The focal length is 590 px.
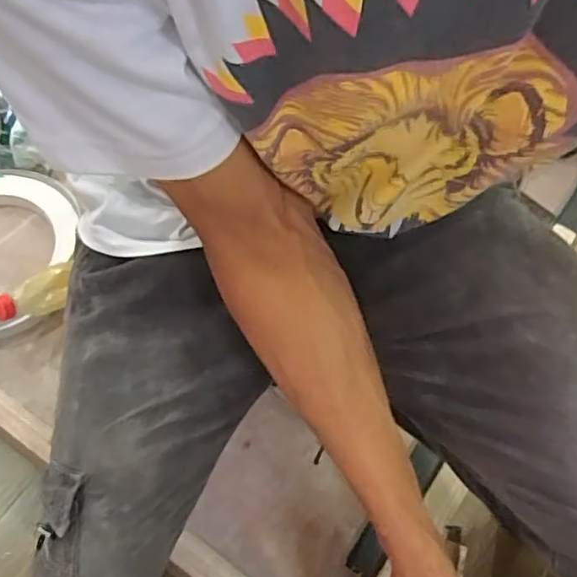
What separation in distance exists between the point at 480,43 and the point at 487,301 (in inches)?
8.20

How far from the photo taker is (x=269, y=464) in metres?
0.677

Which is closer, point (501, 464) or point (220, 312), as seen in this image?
point (501, 464)

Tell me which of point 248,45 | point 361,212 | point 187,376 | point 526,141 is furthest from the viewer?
point 187,376

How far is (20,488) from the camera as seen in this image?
0.961 meters

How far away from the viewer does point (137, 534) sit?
1.493ft

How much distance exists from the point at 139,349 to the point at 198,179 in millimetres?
180

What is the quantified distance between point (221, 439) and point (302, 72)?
0.305 m

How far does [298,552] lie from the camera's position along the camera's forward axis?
649mm

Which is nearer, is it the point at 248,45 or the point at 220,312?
the point at 248,45

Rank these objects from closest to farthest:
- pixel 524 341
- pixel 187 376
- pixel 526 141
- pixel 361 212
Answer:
pixel 526 141
pixel 361 212
pixel 524 341
pixel 187 376

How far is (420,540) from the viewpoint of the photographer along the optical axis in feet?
1.222

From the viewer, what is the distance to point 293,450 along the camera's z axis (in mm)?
687

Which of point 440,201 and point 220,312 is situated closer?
point 440,201

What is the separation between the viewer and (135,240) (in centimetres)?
45.2

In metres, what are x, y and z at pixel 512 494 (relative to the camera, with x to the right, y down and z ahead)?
(0.139, 0.131, 0.379)

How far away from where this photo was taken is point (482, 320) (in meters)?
0.416

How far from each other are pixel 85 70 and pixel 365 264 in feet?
0.826

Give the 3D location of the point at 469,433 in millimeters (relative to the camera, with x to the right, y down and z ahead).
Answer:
(118, 97, 400)

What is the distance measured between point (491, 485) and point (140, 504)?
0.851ft

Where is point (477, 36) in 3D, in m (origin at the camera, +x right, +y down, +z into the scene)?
(0.067, -0.090, 0.244)

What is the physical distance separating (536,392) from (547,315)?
0.164ft

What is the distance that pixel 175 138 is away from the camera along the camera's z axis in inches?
11.33
